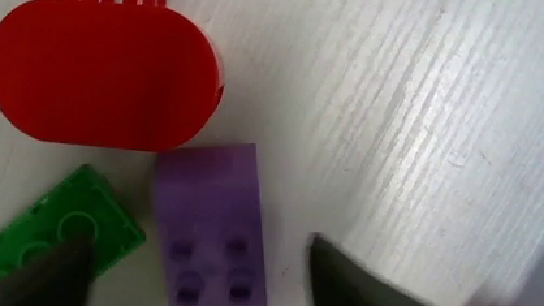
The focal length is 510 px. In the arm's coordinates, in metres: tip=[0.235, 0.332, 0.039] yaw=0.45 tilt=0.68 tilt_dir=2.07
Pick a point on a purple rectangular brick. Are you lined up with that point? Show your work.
Purple rectangular brick: at (207, 189)
Where the gripper would land if lowered straight down: (199, 240)
Gap right in the image ≈ 0.003 m
Gap up in the image ≈ 0.015 m
Image right, in the arm's axes = (cos(yaw), sin(yaw)) = (cos(0.45), sin(0.45)) = (0.900, 0.435)
Image up, in the arm's axes = (-sin(yaw), cos(yaw)) = (-0.435, 0.900)
Move = gap right × image right + gap up × image up = 0.003 × (0.900, 0.435) + 0.015 × (-0.435, 0.900) = (-0.004, 0.015) m
New position = tip + move = (0.235, 0.332) + (-0.004, 0.015) = (0.231, 0.347) m
Length of the move = √((-0.004)² + 0.015²) = 0.016 m
Lined up (within 0.02 m)? 0.016 < 0.02, so yes
